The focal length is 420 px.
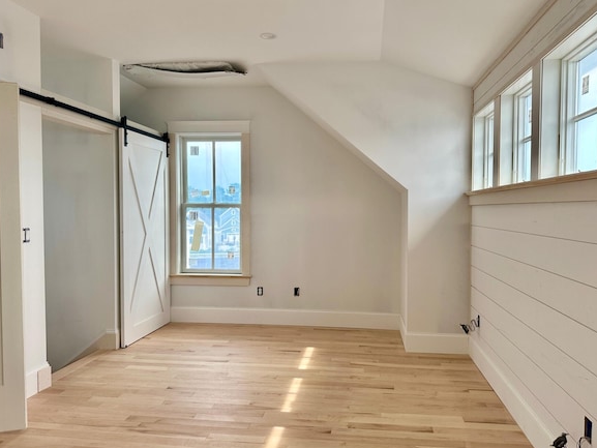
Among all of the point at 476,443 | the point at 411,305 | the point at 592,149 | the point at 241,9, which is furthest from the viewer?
the point at 411,305

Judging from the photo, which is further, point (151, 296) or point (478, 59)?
point (151, 296)

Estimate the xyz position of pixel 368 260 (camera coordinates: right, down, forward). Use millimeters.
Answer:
(831, 429, 4965)

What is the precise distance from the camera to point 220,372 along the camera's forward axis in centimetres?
354

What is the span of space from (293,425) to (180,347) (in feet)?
6.39

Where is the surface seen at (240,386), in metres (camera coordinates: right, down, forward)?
(-0.45, 1.26, 3.26)

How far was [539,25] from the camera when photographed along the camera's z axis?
250 centimetres

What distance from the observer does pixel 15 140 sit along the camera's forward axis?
101 inches

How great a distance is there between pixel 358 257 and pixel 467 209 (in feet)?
4.68

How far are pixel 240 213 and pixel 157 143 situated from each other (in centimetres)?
124

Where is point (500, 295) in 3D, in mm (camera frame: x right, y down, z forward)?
(1493, 529, 3091)

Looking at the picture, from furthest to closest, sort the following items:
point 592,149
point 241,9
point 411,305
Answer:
point 411,305
point 241,9
point 592,149

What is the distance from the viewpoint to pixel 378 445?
95.3 inches

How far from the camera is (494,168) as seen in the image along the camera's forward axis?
3.41 metres

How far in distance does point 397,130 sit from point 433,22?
4.07 ft

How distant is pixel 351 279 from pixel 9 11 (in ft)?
12.9

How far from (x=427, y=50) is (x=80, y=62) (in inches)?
128

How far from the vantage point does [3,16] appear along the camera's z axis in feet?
9.67

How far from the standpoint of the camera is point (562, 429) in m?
2.06

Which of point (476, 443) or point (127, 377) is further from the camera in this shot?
point (127, 377)

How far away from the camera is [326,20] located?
10.7 feet

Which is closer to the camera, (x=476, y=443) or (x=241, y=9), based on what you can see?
(x=476, y=443)

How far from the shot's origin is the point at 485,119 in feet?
12.7
